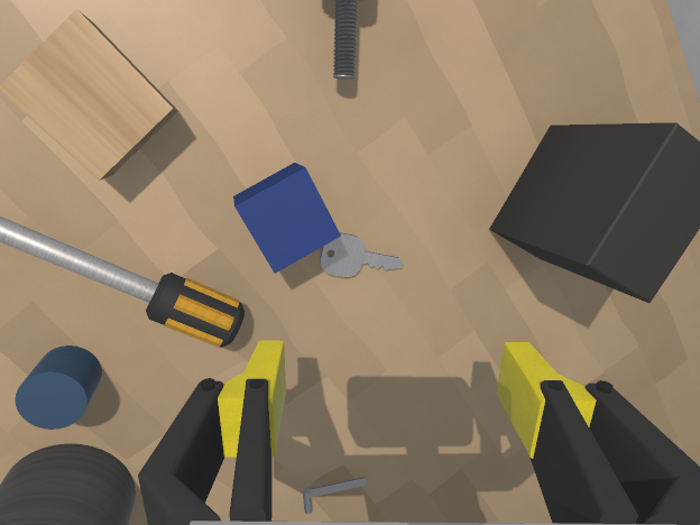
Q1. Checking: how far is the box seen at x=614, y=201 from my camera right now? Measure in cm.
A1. 19.6 centimeters.

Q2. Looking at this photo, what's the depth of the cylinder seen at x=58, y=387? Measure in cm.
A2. 20.2 centimeters.

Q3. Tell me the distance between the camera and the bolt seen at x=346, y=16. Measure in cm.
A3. 20.4 centimeters.

